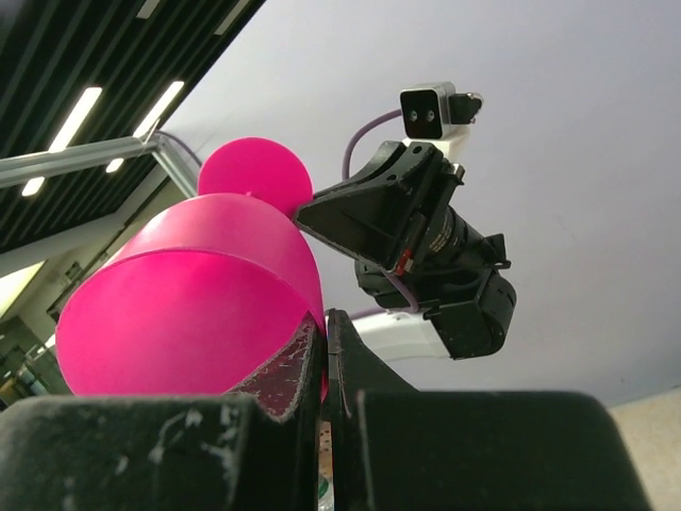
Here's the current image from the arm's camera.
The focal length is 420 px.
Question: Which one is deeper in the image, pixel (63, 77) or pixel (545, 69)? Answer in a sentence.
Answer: Pixel (63, 77) is farther.

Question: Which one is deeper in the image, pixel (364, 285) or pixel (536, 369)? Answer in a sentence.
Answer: Pixel (536, 369) is farther.

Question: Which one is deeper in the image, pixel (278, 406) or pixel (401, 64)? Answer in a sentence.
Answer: Pixel (401, 64) is farther.

